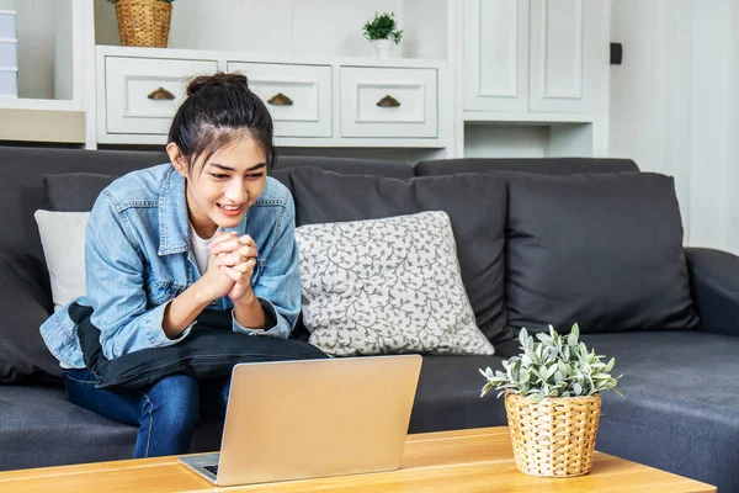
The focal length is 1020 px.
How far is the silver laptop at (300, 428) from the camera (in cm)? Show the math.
Edges: (178, 457), (404, 444)
Real size ~ 28.3 cm
Size in the image = sqrt((404 - 178)**2 + (457 - 444)**2) = 226 px
Distance from the camera = focal length * real size / size in the image = 1020 * 28.3 / 226 = 127.7 cm
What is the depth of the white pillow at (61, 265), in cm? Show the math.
Edges: (61, 211), (56, 309)
Real size ~ 20.0 cm
Size in the image = sqrt((61 - 56)**2 + (309 - 211)**2) = 98 px
Distance from the camera = focal length * real size / size in the image = 1020 * 20.0 / 98 = 208.2 cm
